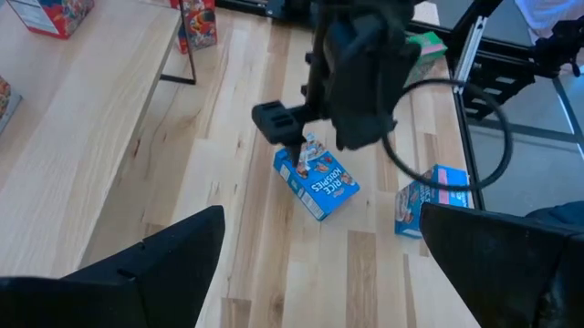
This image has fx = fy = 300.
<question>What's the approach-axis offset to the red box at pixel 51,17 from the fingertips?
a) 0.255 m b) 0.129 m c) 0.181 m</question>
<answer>a</answer>
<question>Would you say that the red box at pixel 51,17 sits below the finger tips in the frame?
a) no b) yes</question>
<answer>a</answer>
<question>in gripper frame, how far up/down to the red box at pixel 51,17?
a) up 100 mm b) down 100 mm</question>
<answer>a</answer>
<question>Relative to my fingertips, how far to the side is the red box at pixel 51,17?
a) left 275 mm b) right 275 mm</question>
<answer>a</answer>
